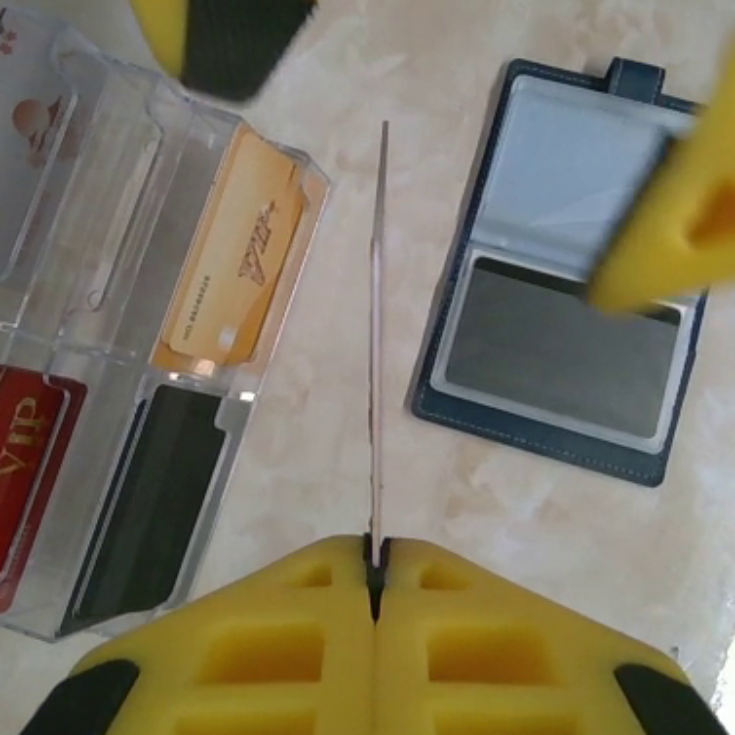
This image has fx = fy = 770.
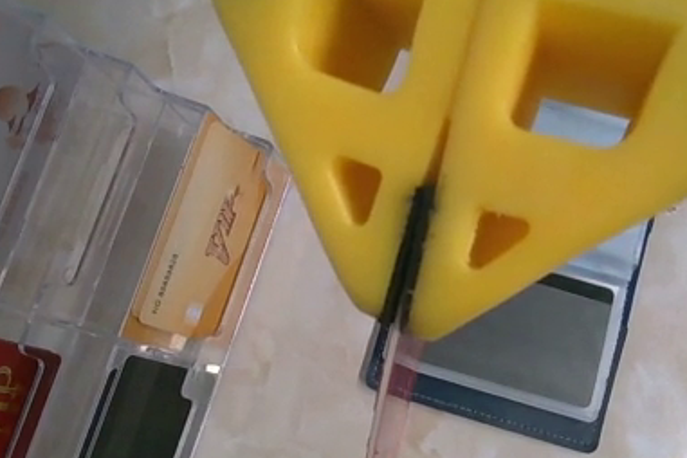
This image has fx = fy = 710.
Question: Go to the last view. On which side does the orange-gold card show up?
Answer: left

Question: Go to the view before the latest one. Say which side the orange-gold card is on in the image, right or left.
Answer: left

